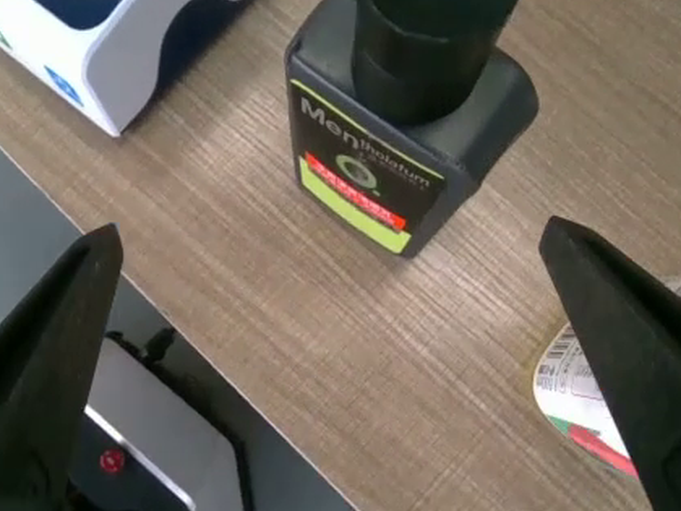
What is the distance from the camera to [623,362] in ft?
0.309

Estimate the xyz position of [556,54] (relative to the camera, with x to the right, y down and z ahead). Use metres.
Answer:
(0.095, -0.090, 0.248)

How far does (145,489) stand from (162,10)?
692 millimetres

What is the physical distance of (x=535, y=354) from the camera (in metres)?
0.214

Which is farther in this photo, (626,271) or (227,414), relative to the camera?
(227,414)

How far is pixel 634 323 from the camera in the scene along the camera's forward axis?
0.300ft

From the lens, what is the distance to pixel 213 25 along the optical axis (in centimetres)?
22.5

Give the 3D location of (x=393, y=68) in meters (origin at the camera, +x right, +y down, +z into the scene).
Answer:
(0.010, -0.037, 0.107)

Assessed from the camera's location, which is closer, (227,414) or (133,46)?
(133,46)

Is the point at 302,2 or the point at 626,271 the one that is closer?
the point at 626,271

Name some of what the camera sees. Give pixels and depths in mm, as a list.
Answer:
- bottle [411, 122]: 128 mm

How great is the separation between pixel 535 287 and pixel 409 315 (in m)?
0.052

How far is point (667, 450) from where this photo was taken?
84 mm

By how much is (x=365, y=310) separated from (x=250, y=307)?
4.7cm

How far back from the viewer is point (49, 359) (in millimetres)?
77

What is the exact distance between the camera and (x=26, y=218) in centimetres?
96.3

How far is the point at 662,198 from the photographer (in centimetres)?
23.2

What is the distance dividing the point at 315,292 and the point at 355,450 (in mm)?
63
